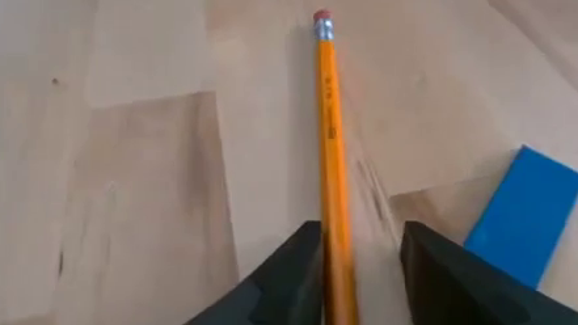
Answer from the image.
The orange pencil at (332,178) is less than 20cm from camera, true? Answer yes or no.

yes

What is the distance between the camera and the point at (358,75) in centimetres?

12.8

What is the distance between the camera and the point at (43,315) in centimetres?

9.0

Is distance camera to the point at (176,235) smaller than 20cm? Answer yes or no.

yes

